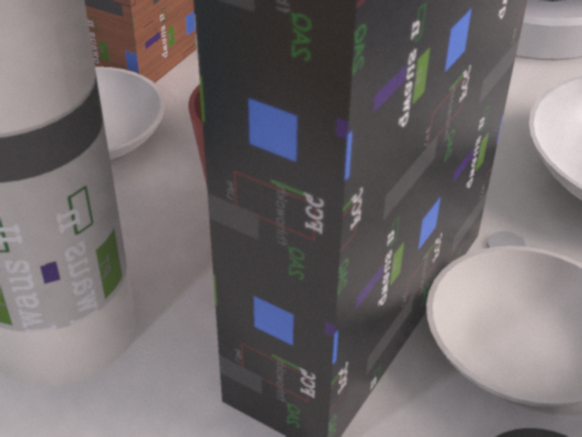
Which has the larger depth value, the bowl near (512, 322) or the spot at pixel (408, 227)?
bowl near (512, 322)
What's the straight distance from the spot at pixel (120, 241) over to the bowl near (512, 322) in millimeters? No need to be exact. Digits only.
204
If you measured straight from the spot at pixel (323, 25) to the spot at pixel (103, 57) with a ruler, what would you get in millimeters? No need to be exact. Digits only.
385
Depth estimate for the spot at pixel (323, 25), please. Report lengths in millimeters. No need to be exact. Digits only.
253
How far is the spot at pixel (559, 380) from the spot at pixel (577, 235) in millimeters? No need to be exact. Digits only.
115
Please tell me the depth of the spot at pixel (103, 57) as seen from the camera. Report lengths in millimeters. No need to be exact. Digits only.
607
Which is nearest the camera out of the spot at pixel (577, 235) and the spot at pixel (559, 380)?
spot at pixel (559, 380)
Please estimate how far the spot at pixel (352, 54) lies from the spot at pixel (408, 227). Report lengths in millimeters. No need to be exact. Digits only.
132
